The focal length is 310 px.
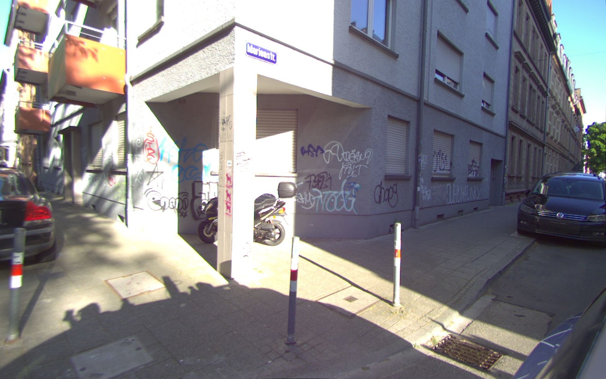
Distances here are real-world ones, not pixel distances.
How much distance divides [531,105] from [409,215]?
17.8 metres

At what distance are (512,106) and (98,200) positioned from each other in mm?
18613

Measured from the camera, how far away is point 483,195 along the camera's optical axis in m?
12.9

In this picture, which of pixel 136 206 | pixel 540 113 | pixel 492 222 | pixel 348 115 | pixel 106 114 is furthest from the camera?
pixel 540 113

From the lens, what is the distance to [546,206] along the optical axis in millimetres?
7537

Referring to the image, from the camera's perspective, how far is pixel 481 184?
1261cm

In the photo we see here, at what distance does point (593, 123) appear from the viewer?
7930 cm

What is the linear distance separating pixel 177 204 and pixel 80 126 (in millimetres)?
6876

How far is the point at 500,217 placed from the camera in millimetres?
10860

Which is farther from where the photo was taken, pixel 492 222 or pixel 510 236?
pixel 492 222

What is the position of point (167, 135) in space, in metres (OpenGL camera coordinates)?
(-2.85, 1.04, -6.79)

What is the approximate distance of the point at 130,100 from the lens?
707 cm

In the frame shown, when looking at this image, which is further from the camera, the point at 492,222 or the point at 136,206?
the point at 492,222

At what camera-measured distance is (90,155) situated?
1045 cm

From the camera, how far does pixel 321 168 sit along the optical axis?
680 centimetres

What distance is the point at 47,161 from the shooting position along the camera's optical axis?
712 inches

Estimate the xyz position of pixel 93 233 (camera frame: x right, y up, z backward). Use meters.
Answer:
(-4.30, -0.96, -6.56)

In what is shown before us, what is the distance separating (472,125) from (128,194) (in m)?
11.3

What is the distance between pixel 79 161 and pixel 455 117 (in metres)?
13.0

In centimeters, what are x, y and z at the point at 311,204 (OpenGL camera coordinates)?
(28, -39, -685)

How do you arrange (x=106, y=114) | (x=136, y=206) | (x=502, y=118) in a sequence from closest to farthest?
(x=136, y=206) < (x=106, y=114) < (x=502, y=118)

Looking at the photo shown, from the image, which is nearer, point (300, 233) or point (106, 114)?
point (300, 233)

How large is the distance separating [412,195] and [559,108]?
30942 mm
